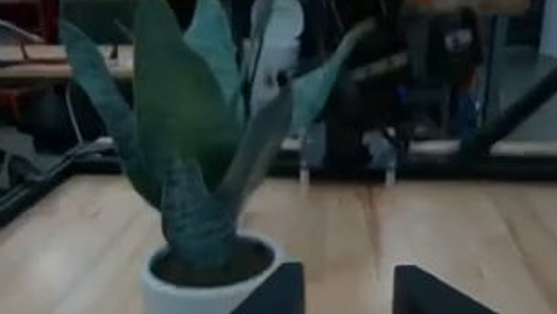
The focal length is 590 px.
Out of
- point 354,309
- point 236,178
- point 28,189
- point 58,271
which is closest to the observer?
point 236,178

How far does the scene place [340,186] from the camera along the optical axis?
29.06 inches

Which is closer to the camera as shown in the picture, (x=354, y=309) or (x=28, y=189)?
(x=354, y=309)

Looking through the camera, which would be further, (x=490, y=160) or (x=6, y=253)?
(x=490, y=160)

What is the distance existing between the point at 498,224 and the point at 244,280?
0.36 meters

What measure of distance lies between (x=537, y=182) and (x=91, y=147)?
0.62 m

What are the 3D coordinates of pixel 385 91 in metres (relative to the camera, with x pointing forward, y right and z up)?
(0.552, 0.100, 0.061)

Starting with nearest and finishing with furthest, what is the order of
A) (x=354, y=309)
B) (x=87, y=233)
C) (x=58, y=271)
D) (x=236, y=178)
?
(x=236, y=178) < (x=354, y=309) < (x=58, y=271) < (x=87, y=233)

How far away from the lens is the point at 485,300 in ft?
1.53

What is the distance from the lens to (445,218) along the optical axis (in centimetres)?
63.0

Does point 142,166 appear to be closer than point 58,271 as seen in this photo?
Yes

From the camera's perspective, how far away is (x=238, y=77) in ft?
1.18

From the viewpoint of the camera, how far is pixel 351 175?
0.76 meters

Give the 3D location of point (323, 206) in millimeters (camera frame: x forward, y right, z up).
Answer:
(671, 52, -57)

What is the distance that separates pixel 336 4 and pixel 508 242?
0.28 m

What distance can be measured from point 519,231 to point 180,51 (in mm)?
447

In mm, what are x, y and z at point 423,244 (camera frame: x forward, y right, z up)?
(570, 143, -86)

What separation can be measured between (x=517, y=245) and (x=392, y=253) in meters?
0.12

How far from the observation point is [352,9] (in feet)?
1.74

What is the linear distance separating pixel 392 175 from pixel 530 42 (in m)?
4.91

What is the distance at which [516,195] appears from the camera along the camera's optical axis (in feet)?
2.28

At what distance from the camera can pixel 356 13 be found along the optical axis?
0.53 m

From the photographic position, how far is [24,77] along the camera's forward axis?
250.3 centimetres
